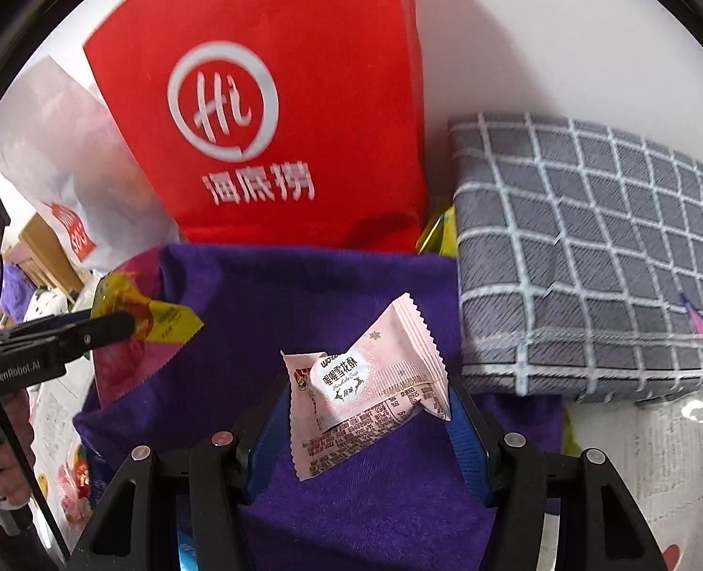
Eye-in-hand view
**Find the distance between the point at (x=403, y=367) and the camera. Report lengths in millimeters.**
102

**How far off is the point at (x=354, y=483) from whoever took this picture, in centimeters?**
13.7

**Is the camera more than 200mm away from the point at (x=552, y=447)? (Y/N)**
N

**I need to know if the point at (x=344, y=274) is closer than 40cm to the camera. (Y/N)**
Y

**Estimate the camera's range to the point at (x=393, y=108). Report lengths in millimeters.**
132

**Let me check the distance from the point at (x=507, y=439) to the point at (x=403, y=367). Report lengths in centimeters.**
4.7

